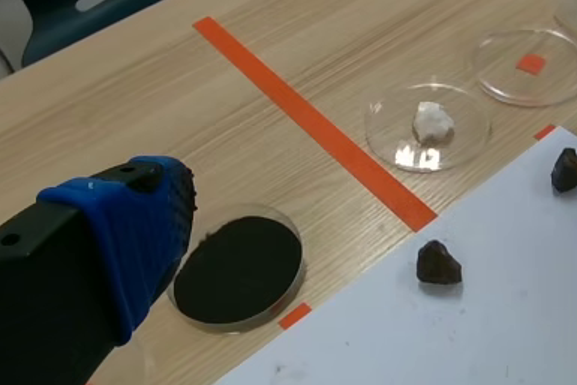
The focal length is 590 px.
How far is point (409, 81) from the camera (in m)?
0.472
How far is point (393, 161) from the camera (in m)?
0.420
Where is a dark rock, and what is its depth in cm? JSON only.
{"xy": [438, 267], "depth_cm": 34.2}
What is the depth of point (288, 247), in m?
0.377
